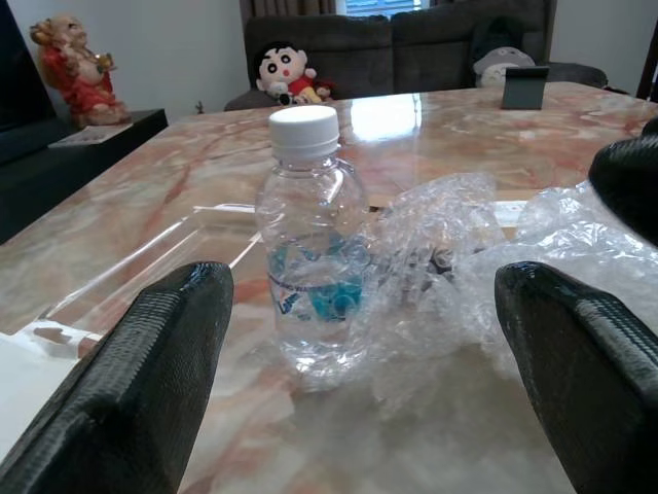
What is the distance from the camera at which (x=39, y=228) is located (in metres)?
0.452

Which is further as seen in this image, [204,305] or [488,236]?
[488,236]

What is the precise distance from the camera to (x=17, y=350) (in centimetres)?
23.8

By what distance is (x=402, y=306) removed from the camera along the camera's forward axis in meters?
0.205

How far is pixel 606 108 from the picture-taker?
68.9cm

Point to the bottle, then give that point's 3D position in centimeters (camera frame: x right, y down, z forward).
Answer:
(313, 247), at (-0.9, 0.1, 18.8)

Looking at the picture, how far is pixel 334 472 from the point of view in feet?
0.601

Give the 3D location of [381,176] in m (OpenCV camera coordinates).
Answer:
(0.056, -0.081, 0.483)

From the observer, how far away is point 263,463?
0.190 m

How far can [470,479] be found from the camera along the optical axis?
17.6 centimetres

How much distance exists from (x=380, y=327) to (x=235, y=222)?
0.229 m

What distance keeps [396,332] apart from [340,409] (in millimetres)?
48

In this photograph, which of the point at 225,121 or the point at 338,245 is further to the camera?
the point at 225,121

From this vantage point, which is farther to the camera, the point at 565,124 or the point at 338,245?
the point at 565,124

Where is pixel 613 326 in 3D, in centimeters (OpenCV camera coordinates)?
(4.4, 1.3, 6.5)

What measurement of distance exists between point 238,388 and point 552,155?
460mm

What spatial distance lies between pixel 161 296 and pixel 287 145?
114 millimetres

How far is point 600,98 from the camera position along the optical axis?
0.761 meters
